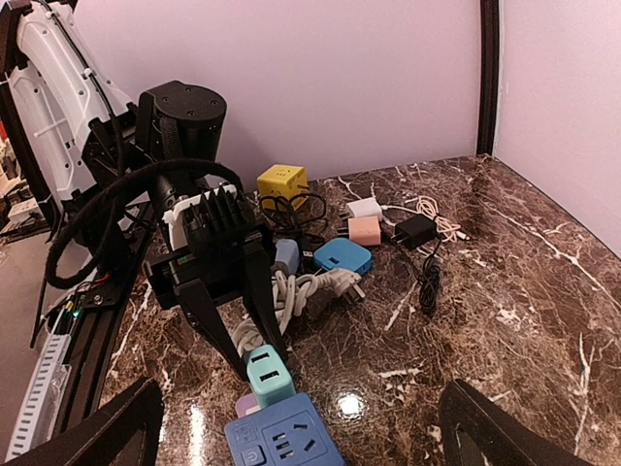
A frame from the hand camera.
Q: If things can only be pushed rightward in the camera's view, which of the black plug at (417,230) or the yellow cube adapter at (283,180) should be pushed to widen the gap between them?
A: the black plug
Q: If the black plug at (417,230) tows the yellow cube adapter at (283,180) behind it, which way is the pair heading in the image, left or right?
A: right
